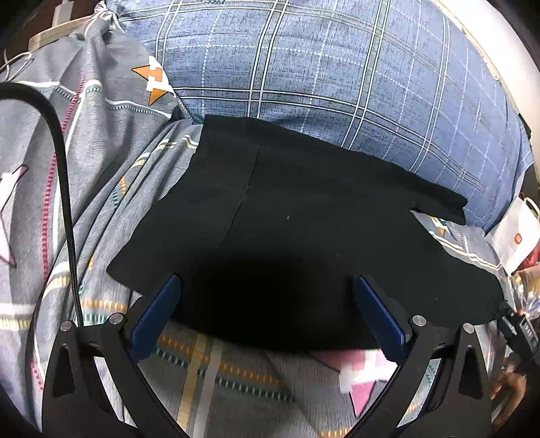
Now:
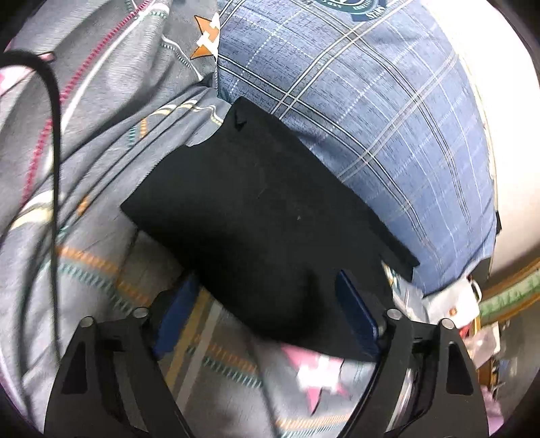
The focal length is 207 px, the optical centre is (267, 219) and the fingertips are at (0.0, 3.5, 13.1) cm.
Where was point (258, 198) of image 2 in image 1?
[237, 213]
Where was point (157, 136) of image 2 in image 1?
[138, 186]
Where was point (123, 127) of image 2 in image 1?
[106, 191]
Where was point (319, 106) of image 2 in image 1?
[287, 86]
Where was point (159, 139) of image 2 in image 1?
[141, 188]
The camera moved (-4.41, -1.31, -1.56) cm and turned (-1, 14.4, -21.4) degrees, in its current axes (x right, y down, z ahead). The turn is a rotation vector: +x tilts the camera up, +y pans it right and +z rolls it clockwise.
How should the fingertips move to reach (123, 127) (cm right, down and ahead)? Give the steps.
Match in image 1: (106, 191)
Lens distortion: too large to triangulate
Depth by eye ≈ 11.7 cm
Right of the camera ≈ -10.9 cm
Down from the camera ≈ -7.0 cm
From the fingertips = (right, down, depth) − fingertips = (-10.9, -7.0, 11.7) − (0.0, 3.5, 13.1) = (-10.9, -10.5, -1.4) cm
Would closing now pinch that exact spot? no
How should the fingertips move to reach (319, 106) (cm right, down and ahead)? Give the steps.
Match in image 1: (287, 86)
Lens distortion: too large to triangulate
Depth by eye ≈ 27.1 cm
Right of the camera ≈ 7.8 cm
Down from the camera ≈ -17.0 cm
From the fingertips = (right, down, depth) − fingertips = (7.8, -17.0, 27.1) − (0.0, 3.5, 13.1) = (7.8, -20.5, 14.0) cm
Would closing now pinch that exact spot? no
